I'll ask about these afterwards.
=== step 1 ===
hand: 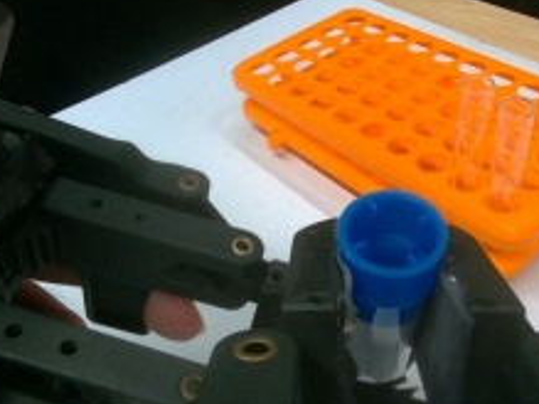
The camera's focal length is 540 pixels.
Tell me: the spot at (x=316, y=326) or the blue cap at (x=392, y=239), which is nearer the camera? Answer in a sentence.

The nearer one is the spot at (x=316, y=326).

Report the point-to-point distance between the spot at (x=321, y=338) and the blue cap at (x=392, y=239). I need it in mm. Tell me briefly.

32 millimetres or so.

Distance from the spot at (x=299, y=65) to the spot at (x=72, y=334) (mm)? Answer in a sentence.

I get 311 millimetres.

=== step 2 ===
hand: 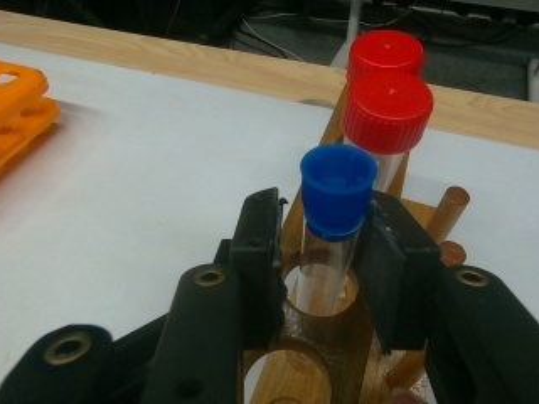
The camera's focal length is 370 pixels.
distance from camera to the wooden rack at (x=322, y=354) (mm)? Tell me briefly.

78 millimetres, roughly.

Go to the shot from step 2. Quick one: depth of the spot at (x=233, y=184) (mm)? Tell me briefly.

Close to 248 millimetres.

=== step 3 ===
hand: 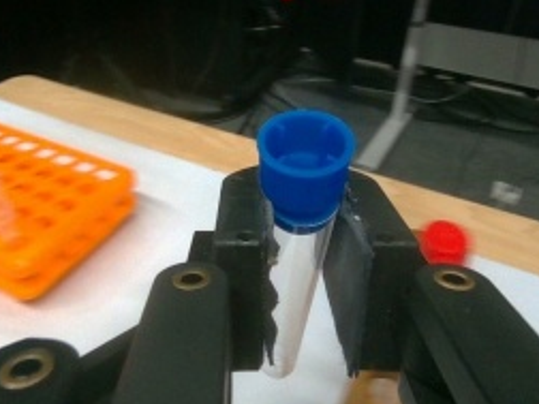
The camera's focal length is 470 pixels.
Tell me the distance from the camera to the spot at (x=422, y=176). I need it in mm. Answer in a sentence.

It's roughly 1538 millimetres from the lens.

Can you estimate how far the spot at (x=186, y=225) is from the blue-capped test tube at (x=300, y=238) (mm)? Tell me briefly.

318 millimetres

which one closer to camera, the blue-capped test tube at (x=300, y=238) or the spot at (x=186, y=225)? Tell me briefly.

Should be the blue-capped test tube at (x=300, y=238).

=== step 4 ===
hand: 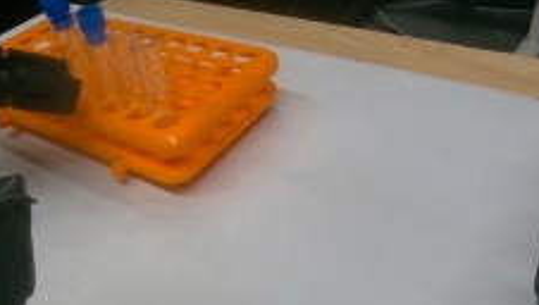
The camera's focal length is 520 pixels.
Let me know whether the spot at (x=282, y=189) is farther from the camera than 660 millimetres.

no

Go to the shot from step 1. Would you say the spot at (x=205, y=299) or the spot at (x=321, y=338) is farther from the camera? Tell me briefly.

The spot at (x=205, y=299).

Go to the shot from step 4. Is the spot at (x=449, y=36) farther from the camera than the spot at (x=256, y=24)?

yes

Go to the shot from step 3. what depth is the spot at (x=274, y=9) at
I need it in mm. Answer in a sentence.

The camera is 1948 millimetres from the spot at (x=274, y=9).

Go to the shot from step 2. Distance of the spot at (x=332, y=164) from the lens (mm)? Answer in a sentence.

It's roughly 69 millimetres from the lens.

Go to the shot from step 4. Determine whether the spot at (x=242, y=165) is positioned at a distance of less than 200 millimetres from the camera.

no

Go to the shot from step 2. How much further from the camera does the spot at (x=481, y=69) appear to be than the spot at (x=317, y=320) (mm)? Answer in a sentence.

My estimate is 1387 millimetres.

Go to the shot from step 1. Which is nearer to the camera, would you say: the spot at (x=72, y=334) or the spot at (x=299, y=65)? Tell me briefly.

The spot at (x=72, y=334), by the look of it.

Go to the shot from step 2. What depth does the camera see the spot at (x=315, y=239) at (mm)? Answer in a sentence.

The spot at (x=315, y=239) sits about 76 millimetres away.

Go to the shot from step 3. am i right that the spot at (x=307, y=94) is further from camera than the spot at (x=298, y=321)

yes

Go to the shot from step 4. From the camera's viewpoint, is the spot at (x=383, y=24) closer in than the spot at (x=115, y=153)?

no

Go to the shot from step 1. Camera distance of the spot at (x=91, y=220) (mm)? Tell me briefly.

123 millimetres.

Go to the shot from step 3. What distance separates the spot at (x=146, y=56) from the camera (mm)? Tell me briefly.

Roughly 1598 millimetres.

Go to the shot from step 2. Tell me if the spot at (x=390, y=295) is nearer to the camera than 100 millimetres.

yes

